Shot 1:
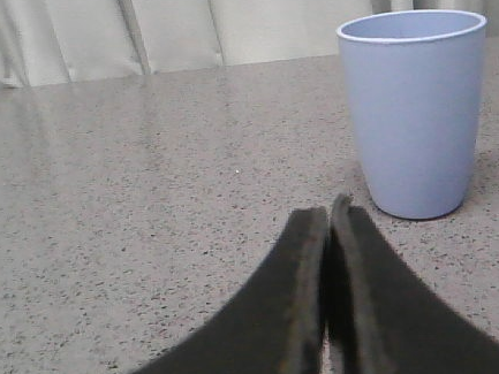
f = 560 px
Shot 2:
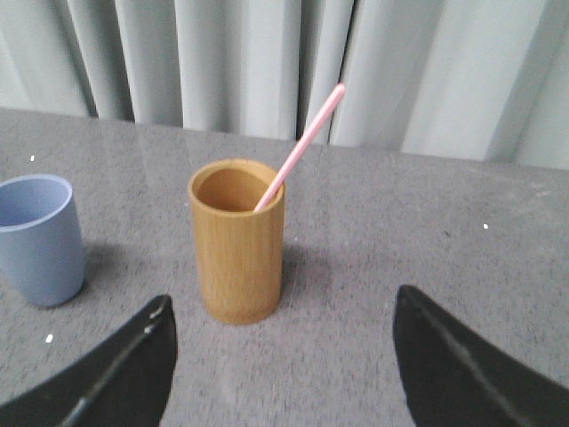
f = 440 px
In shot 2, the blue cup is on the left.
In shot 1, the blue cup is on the right.
